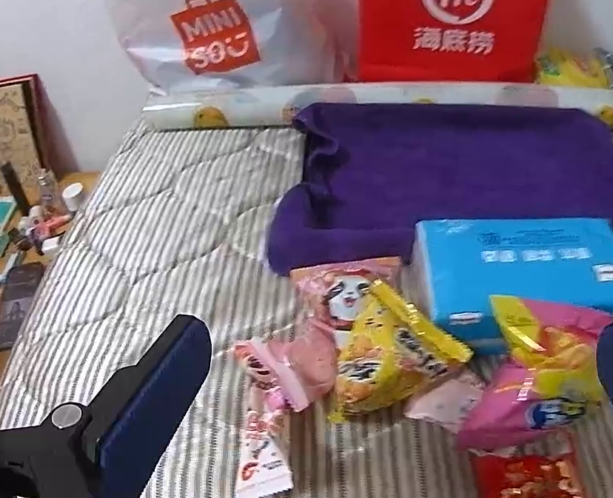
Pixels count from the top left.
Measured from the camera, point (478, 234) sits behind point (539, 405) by 81mm.
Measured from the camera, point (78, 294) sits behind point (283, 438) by 122mm.
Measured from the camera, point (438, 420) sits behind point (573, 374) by 38mm.
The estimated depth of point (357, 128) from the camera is 480mm.
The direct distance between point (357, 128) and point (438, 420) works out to 330mm.
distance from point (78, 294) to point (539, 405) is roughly 355mm
